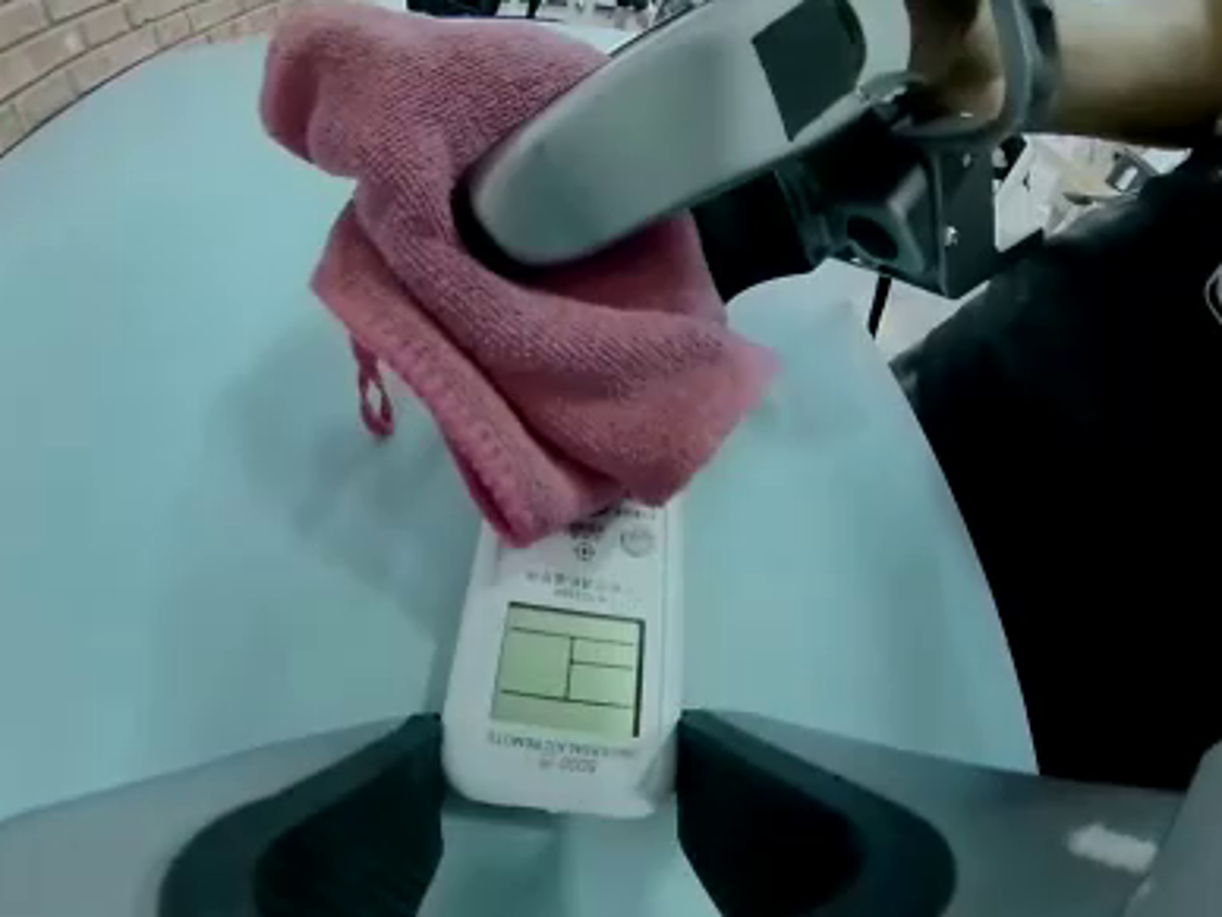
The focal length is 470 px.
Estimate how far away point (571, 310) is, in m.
0.10
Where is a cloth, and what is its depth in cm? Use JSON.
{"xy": [577, 389], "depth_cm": 10.4}
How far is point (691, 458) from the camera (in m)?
0.11
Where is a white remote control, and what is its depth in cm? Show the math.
Pixel: (568, 657)
Opposite edges: (563, 534), (563, 811)
Apparent size = 811 - 534 = 277 px
Physical size: about 4.7 cm
Depth = focal length * physical size / apparent size = 470 * 4.7 / 277 = 8.0 cm
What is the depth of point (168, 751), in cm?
9.0
